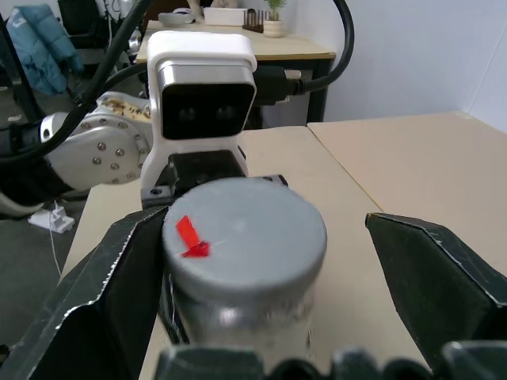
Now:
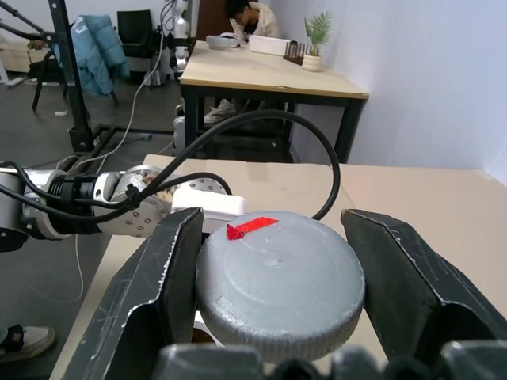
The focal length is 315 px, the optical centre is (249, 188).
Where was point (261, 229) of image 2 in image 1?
moved
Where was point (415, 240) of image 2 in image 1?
on the gripper
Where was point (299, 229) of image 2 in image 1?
moved
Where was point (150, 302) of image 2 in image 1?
on the gripper
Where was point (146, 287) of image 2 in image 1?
on the gripper
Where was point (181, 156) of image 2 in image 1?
moved
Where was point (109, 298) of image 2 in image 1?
on the gripper
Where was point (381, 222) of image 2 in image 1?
on the gripper
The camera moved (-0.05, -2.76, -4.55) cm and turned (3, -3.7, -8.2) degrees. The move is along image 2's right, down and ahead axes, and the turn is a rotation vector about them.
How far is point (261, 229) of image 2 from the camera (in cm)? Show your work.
Match in image 1: it moved, so can't triangulate
Depth by eye ≈ 9.2 cm
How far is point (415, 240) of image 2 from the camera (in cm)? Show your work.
Match in image 1: it moves with the camera, so can't triangulate
Depth by eye ≈ 7.1 cm
